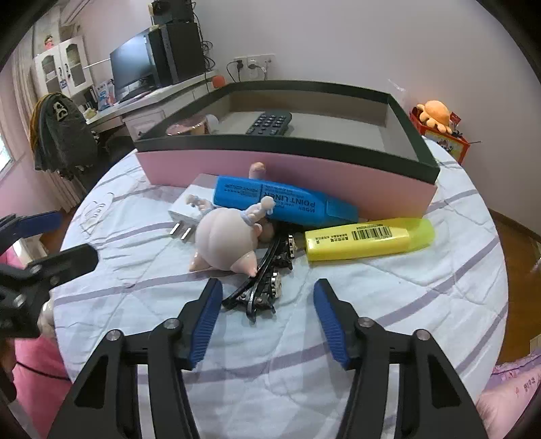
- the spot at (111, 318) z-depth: 11.1 cm.
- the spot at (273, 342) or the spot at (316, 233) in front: The spot at (273, 342).
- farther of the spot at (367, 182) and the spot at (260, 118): The spot at (260, 118).
